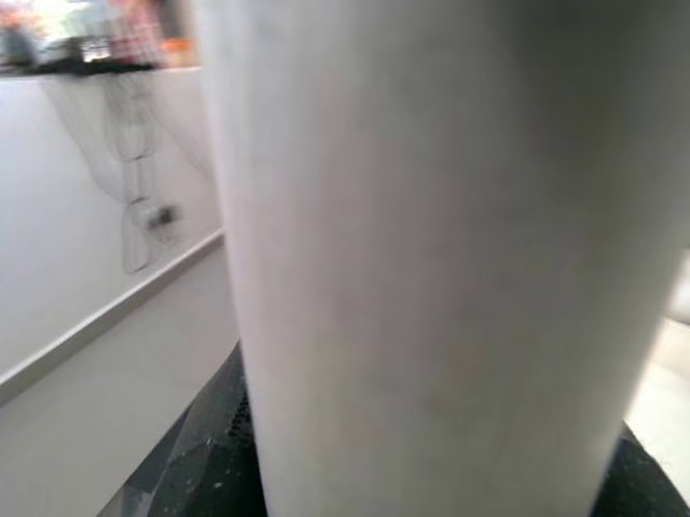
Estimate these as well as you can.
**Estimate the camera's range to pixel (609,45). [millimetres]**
39 mm

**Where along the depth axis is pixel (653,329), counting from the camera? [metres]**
0.059 m

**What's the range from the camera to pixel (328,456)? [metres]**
0.062 m

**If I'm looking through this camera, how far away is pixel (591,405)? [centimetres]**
6.0 cm

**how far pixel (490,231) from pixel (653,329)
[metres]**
0.032 m

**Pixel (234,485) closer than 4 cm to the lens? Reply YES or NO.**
NO

